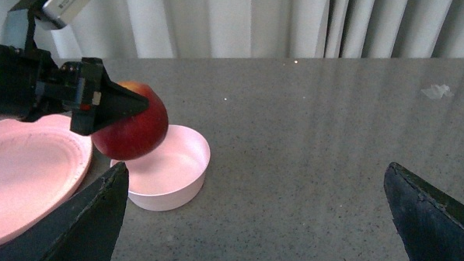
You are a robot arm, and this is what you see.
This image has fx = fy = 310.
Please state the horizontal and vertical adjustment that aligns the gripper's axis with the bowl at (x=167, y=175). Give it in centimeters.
9.2 left and 21.8 down
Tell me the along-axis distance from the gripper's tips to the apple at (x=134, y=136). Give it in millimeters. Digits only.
186
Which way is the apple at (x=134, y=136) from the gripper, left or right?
left
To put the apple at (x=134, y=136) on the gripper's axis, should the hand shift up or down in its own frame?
down
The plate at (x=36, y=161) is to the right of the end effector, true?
no
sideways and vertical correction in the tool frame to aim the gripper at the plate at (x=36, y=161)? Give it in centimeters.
27.9 left and 21.6 down
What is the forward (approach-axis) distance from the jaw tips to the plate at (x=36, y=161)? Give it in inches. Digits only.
9.9
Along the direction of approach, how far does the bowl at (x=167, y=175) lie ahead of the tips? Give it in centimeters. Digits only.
22.6
